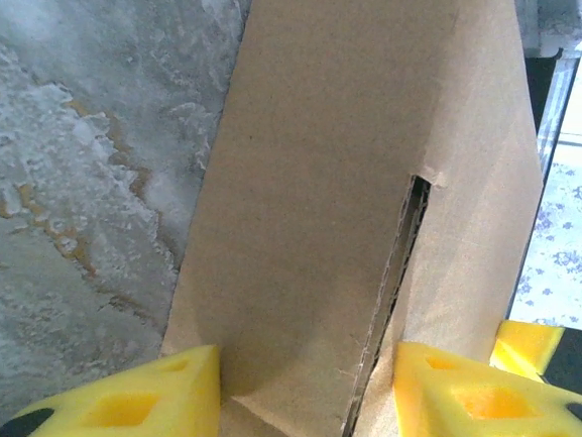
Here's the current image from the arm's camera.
Is pixel (104, 322) in excess of 0.043m from the lens?
Yes.

How much is the distance from pixel (370, 93) to pixel (152, 238)?
0.06m.

So how far away from us is pixel (51, 410) in this picture?
0.06m.

Tell me the distance from the viewpoint to pixel (370, 93).
0.08m.

Is it more than 0.24m from the camera to pixel (199, 216)?
No.

Looking at this photo, what's the depth of pixel (340, 167)?
0.08m.

Let me check the distance from pixel (51, 410) to pixel (340, 167).
0.07m.

